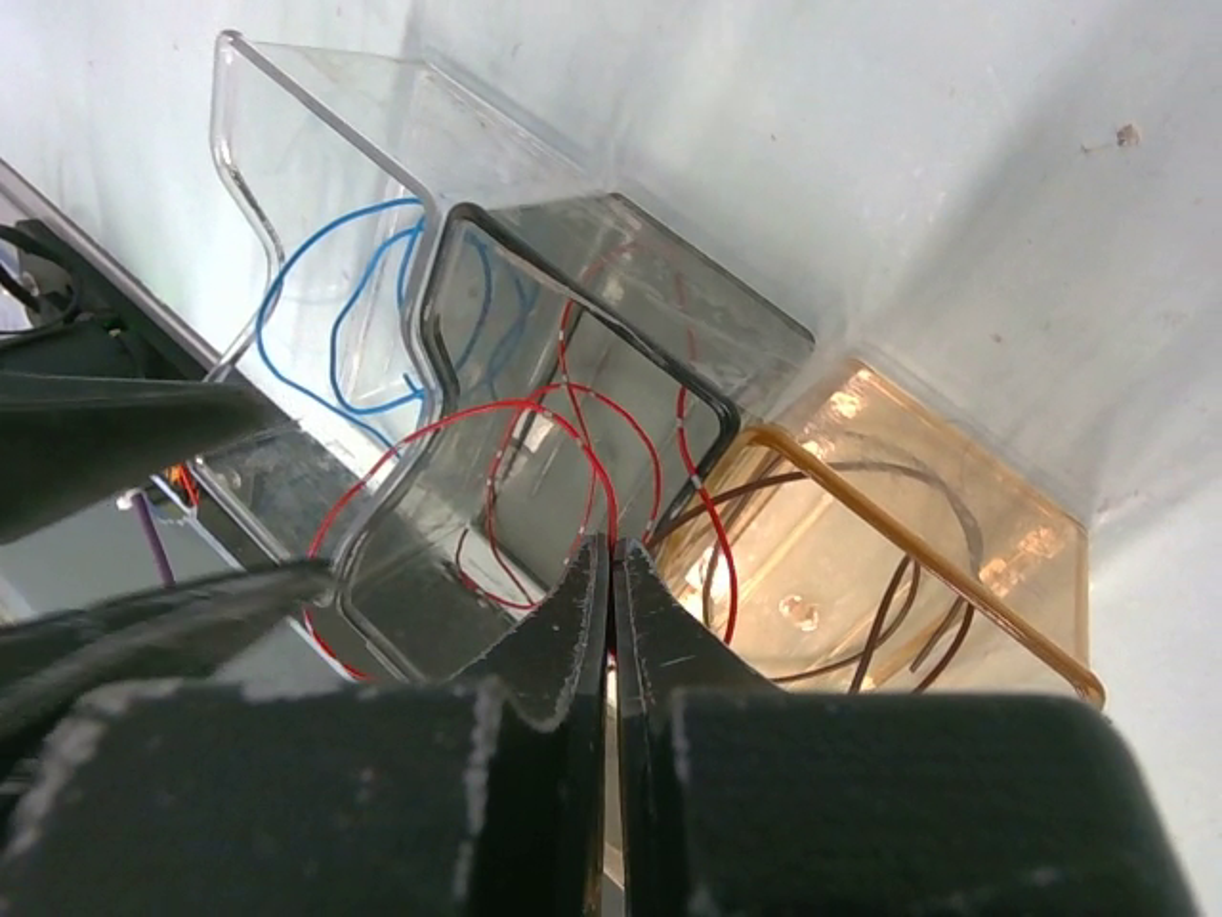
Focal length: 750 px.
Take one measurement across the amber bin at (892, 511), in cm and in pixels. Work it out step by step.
Physical size ≈ 9.6 cm
Opposite edges: (724, 519), (1084, 540)
Size in the image = √((1084 − 724)² + (540 − 519)²) = 361 px
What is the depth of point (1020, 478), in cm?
18.4
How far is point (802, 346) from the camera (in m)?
0.188
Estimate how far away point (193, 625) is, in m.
0.138
